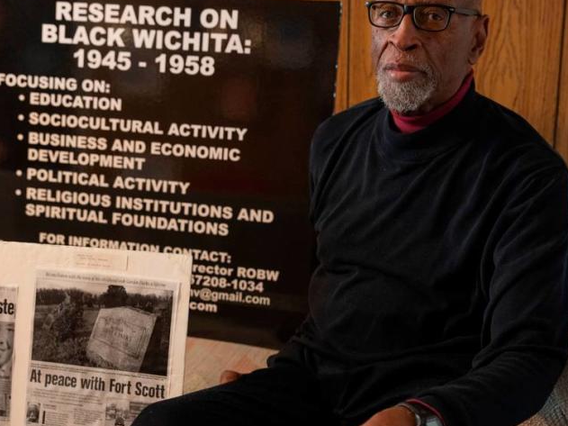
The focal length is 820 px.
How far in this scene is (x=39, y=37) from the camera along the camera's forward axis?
202cm

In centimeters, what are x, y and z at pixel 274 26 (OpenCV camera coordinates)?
(-2, -43, 188)

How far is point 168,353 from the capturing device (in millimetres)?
1371

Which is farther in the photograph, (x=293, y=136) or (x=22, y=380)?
(x=293, y=136)

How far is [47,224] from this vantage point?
2.12 metres

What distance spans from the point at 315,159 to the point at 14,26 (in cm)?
93

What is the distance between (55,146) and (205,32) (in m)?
0.50

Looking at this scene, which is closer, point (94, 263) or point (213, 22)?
point (94, 263)

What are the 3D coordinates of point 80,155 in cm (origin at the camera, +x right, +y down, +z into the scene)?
(-52, -15, 207)

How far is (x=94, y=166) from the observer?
2.06 metres

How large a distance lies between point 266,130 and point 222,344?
547mm

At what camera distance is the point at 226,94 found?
1.95 meters

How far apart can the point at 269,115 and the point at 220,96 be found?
0.43ft

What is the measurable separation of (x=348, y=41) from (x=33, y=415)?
113 cm

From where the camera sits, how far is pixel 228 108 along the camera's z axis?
1953 millimetres

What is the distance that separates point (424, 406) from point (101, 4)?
133cm

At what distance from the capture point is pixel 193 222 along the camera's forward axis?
2021 millimetres

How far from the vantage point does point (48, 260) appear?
55.1 inches

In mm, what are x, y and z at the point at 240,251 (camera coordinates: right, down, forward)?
(-106, 95, 2002)

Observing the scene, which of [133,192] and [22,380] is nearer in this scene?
[22,380]

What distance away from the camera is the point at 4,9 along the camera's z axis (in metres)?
2.03
